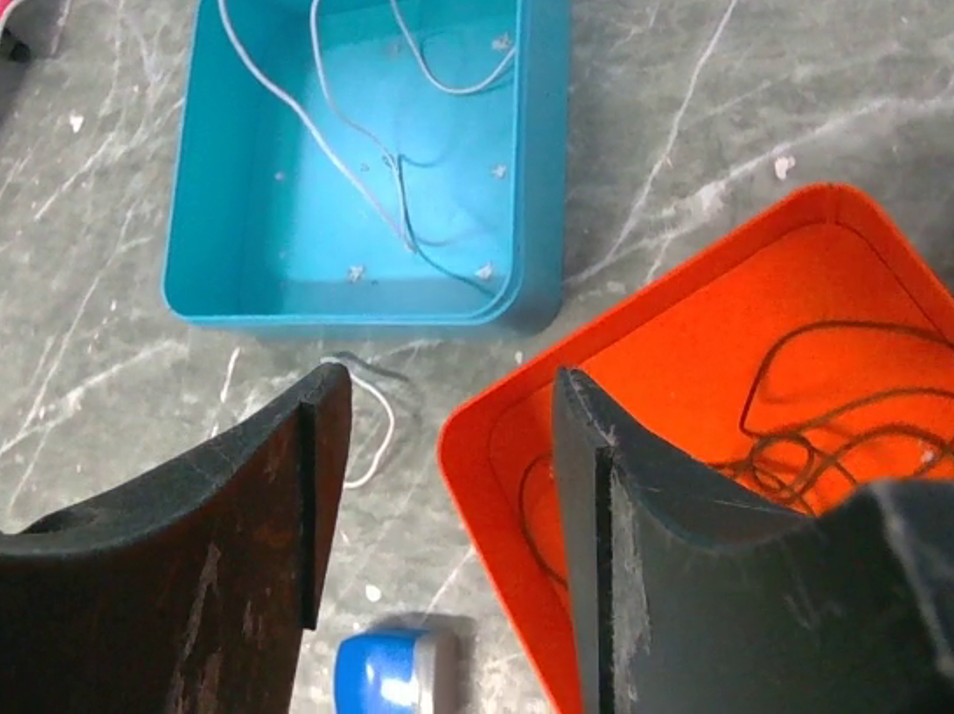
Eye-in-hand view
[request] Can you tell me which way the gripper should slide sideways to line up with the orange tray at x=818, y=263?
[reply] right
[request] fingertips past the orange tray at x=818, y=263 after moving the gripper 29 centimeters forward?
[reply] Yes.
